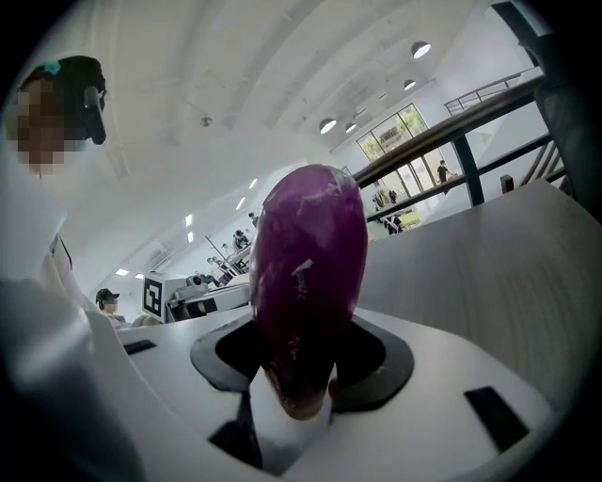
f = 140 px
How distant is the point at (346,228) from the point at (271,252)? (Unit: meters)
approximately 0.038 m
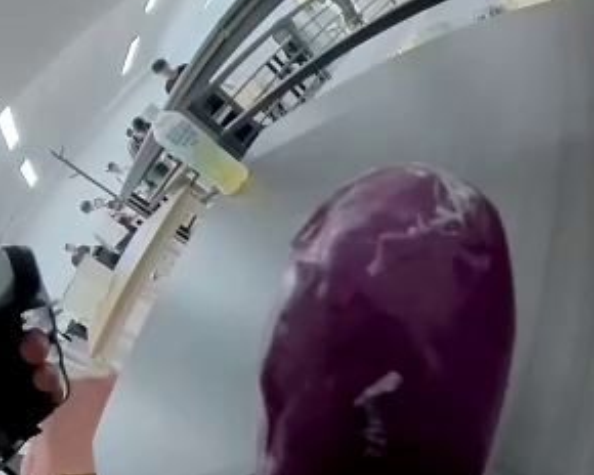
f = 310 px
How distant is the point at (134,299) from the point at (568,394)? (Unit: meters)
approximately 1.258 m
